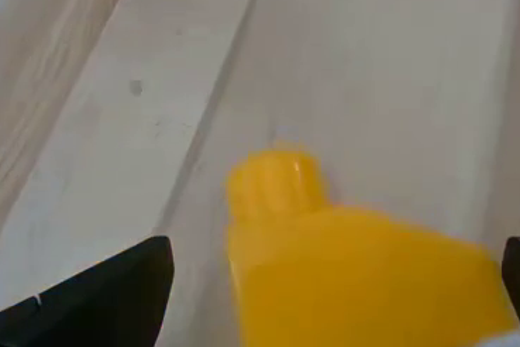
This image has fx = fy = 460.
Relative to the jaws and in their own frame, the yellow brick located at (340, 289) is 1 millimetre to the left, 4 millimetres down and 7 millimetres back.
